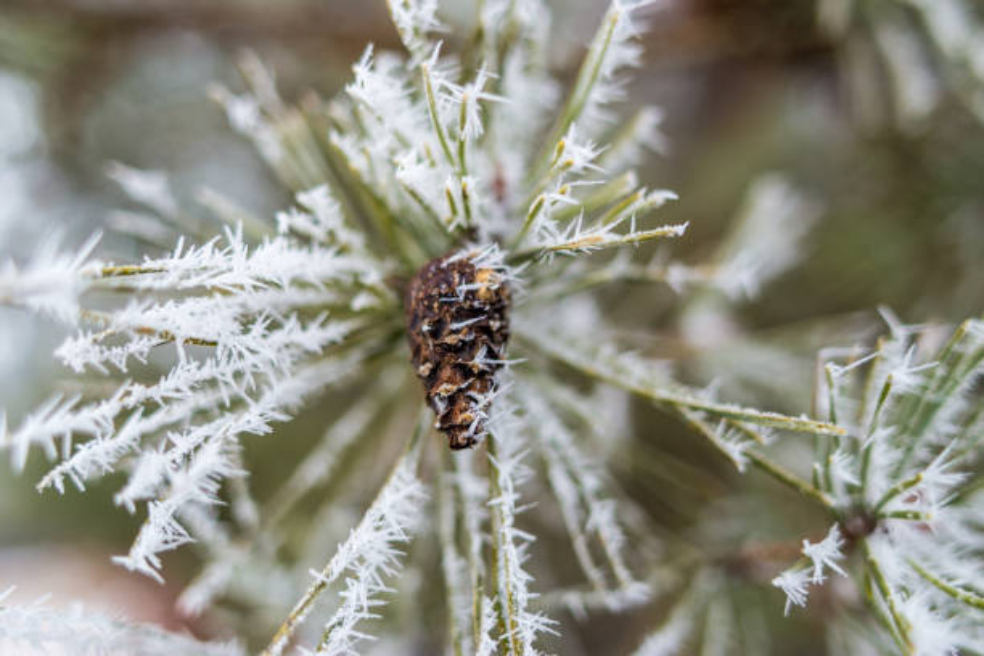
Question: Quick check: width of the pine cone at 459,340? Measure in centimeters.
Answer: Somewhere near 1.2 centimeters.

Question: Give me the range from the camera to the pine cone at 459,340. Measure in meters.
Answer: It's roughly 0.112 meters from the lens.

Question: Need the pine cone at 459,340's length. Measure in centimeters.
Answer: Probably 2.5 centimeters.

